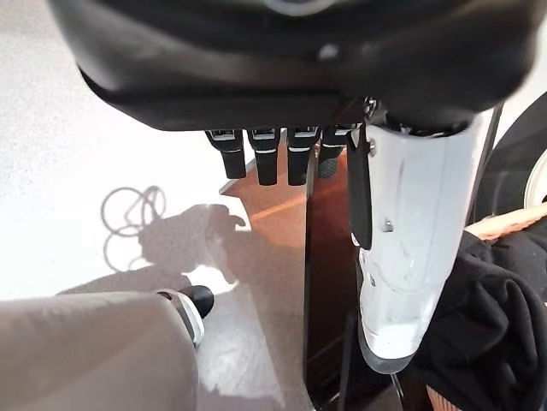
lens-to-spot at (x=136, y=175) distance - 51 cm
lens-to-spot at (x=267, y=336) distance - 51 cm
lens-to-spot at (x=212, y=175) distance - 56 cm
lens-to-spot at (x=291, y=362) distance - 51 cm
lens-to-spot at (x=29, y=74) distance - 50 cm
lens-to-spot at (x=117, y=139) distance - 52 cm
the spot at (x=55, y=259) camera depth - 43 cm
